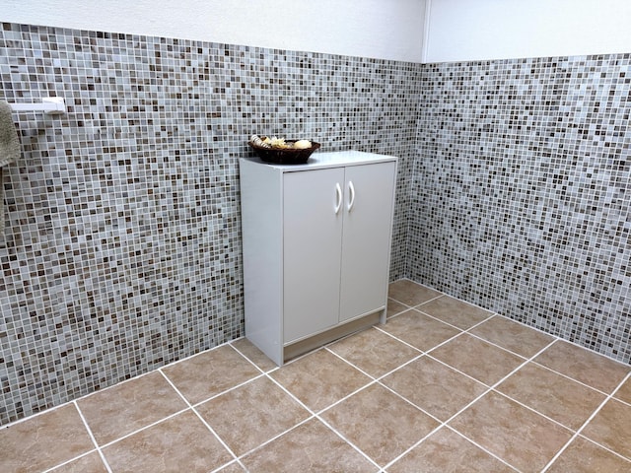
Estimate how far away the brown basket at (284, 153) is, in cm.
206.2
